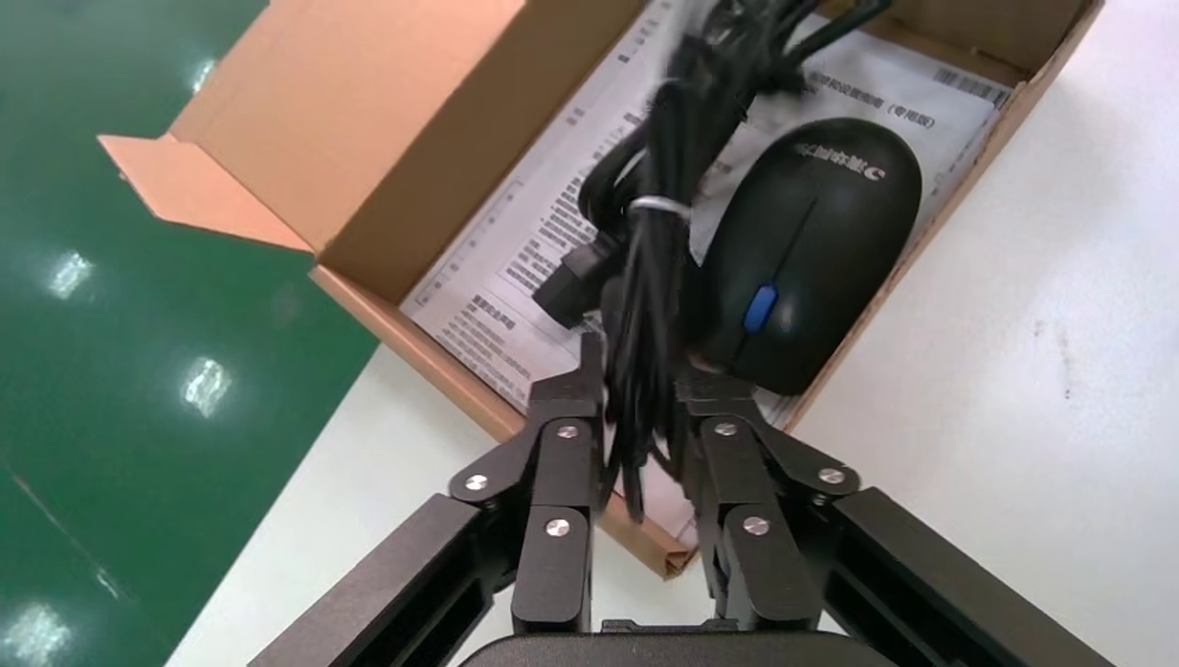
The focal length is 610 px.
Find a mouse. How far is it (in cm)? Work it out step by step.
Position in the image: (814, 263)
Endpoints: (729, 207), (878, 288)
Apparent size = √((878 - 729)² + (288 - 207)²) = 170 px
Actual size ≈ 5.8 cm
Distance = focal length · actual size / apparent size = 610 · 5.8 / 170 = 20.8 cm
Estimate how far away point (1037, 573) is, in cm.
18.3
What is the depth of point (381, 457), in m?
0.259
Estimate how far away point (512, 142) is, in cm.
27.5
